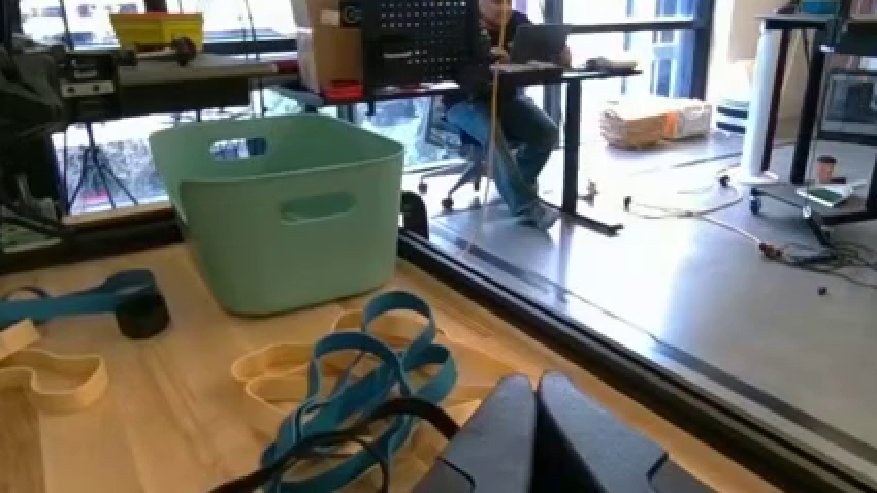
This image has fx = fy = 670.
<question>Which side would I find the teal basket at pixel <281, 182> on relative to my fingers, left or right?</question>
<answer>It's left for the teal basket at pixel <281, 182>.</answer>
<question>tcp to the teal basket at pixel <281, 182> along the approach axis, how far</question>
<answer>That'd be 383 millimeters.</answer>
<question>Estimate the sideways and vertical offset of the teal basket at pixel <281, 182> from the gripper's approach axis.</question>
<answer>Move the gripper 152 millimeters left and 43 millimeters down.</answer>
